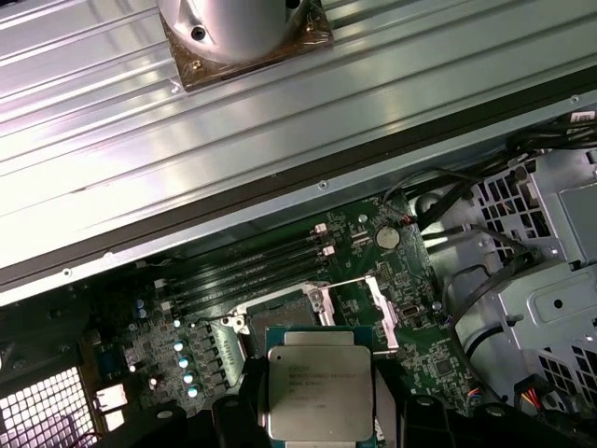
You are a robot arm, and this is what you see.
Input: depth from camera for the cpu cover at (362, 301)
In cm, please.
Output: Roughly 32.7 cm.
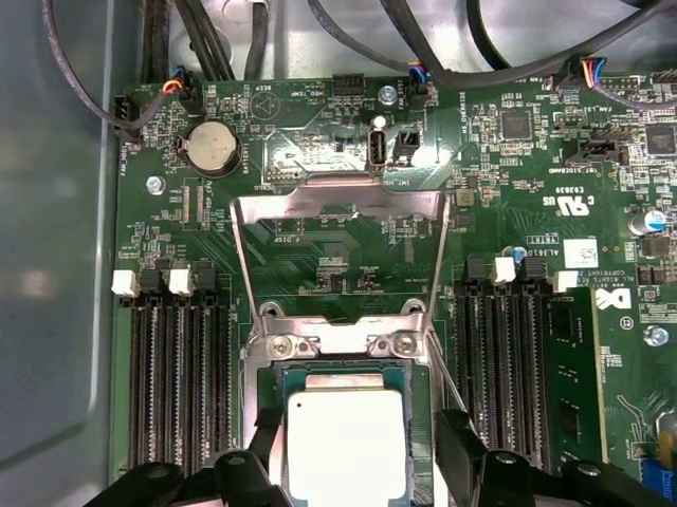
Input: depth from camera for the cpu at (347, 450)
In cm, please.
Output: Roughly 14.9 cm.
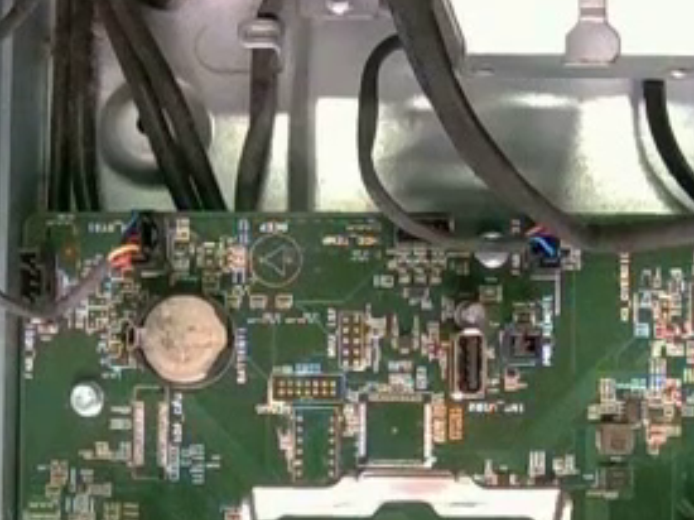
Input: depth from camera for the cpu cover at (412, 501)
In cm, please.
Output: Roughly 21.8 cm.
